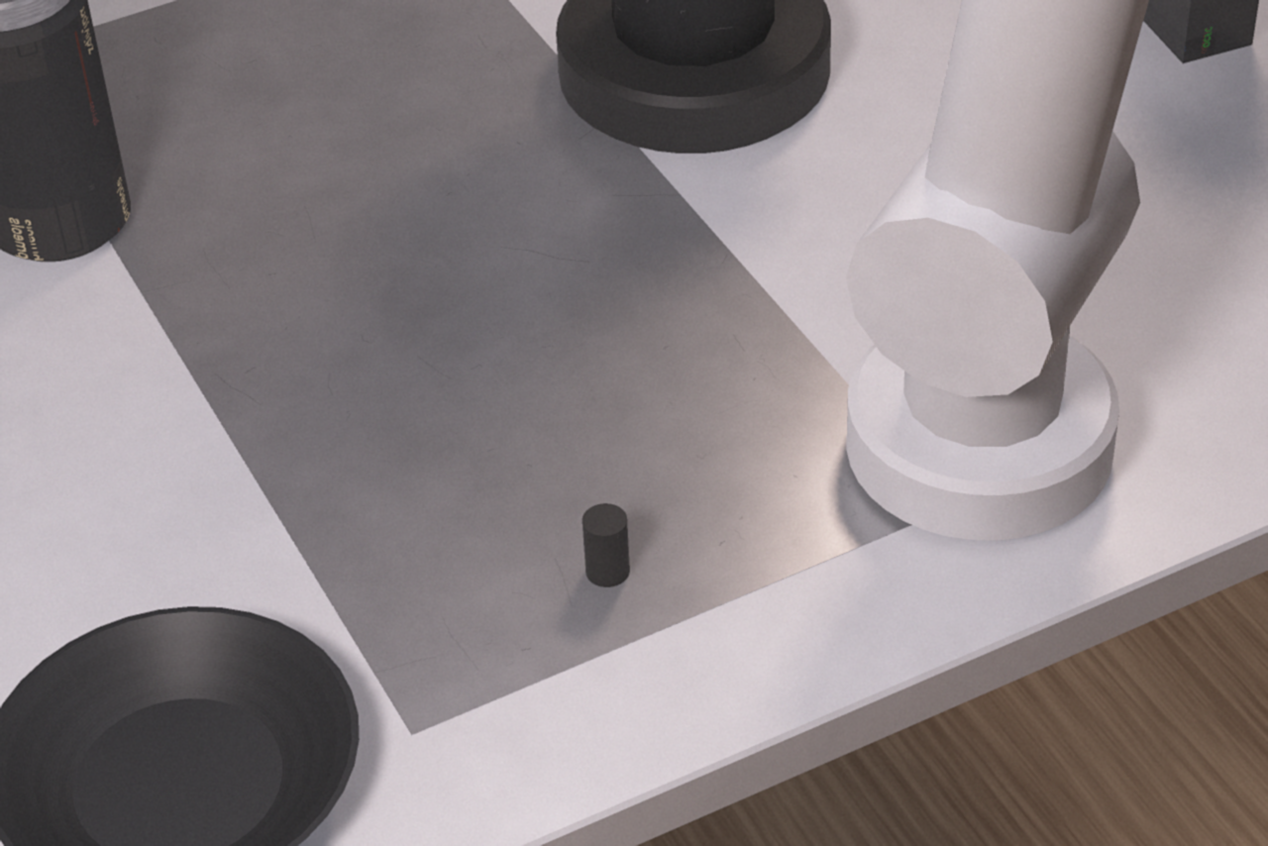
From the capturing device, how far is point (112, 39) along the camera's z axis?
4.640ft

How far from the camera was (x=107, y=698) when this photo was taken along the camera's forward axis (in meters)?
1.068

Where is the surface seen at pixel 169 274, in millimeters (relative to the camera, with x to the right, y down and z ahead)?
(-222, -71, 1272)

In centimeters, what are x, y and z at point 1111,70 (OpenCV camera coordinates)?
(17.7, -13.0, 98.3)

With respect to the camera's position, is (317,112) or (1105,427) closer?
(1105,427)

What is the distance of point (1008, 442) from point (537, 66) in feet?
1.279

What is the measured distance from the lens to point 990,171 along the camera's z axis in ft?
3.333

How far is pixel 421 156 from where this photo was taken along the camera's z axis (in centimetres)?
133.2

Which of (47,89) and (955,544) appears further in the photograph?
(47,89)

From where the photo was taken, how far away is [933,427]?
3.679ft

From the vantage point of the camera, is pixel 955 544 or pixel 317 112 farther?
pixel 317 112

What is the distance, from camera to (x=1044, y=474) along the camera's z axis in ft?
3.623

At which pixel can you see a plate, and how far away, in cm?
[176,735], 105.9 cm

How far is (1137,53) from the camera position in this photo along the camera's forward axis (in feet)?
4.504

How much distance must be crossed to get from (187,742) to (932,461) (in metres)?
0.327

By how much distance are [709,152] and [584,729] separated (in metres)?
0.371

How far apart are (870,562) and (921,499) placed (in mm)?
34

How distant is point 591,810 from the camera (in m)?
1.030
